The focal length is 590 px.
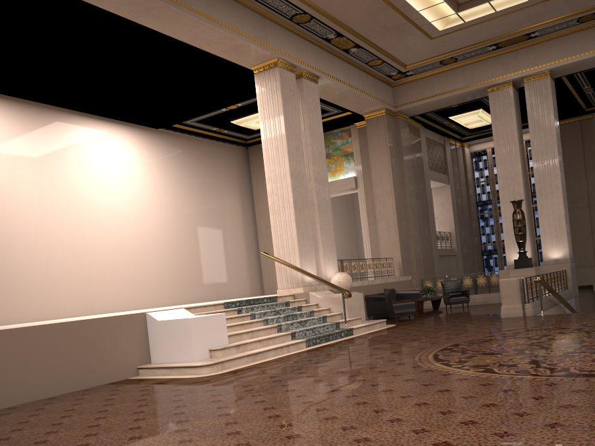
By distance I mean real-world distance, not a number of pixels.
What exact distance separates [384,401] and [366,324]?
755 centimetres

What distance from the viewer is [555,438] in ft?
11.1

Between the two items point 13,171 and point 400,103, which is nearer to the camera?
point 13,171

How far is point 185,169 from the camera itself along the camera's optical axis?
19.1m

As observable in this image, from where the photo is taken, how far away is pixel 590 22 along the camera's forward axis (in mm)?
16090

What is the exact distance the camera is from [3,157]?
14095 mm

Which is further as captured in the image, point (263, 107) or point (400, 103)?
point (400, 103)

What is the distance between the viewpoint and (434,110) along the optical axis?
19.6m

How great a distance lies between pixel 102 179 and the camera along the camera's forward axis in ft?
53.6

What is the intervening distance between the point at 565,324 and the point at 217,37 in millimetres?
8691

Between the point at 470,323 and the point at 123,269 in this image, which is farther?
the point at 123,269

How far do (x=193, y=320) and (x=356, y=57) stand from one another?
10523 mm

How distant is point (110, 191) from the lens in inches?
650

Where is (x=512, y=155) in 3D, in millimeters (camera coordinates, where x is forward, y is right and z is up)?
(17242, 6234, 1949)

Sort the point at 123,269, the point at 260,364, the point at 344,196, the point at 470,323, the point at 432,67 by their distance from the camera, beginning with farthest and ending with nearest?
1. the point at 344,196
2. the point at 432,67
3. the point at 123,269
4. the point at 470,323
5. the point at 260,364

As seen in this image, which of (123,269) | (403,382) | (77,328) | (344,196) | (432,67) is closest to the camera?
(403,382)

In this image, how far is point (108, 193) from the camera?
53.9 feet

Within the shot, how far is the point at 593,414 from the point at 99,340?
6737mm

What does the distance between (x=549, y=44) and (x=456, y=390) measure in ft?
46.9

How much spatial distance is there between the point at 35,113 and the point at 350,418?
521 inches

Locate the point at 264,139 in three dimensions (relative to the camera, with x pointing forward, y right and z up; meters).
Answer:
(14.15, -0.76, 1.93)

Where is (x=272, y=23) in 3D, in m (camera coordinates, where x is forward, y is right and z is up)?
(13.85, -0.56, 4.45)

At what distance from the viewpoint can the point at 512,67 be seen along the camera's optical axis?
1722 cm
